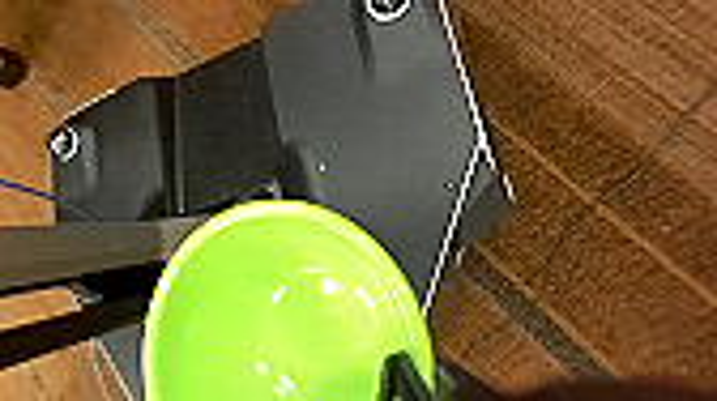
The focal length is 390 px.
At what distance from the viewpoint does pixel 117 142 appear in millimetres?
577

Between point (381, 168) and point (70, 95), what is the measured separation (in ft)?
3.197

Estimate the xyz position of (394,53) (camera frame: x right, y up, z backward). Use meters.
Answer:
(0.041, 0.164, -0.429)

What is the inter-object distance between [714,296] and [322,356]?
706mm

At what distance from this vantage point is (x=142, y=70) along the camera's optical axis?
918 mm

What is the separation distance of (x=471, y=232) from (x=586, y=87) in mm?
401

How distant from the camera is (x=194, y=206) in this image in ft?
1.739

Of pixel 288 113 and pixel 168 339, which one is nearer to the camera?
pixel 168 339

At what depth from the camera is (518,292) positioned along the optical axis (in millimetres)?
658

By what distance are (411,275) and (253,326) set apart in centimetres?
25.1

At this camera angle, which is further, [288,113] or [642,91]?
[642,91]

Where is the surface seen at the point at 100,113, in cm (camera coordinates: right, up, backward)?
(-40.0, 13.7, -60.0)

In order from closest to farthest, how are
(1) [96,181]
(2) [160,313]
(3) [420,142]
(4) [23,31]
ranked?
(2) [160,313] → (3) [420,142] → (1) [96,181] → (4) [23,31]

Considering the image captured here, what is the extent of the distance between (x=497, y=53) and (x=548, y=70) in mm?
89

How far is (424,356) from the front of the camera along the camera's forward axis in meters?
0.128

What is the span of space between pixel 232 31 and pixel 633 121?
2.579ft

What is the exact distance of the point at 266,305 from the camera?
15.5 centimetres

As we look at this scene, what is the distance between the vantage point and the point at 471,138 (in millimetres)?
380

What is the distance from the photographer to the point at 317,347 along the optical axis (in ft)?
0.499

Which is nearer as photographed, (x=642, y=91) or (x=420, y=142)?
(x=420, y=142)

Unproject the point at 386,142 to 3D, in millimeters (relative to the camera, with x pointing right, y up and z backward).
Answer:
(31, 62, -417)

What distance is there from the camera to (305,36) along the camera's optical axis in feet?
1.560

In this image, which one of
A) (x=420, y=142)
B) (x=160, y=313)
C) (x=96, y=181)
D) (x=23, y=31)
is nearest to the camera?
(x=160, y=313)
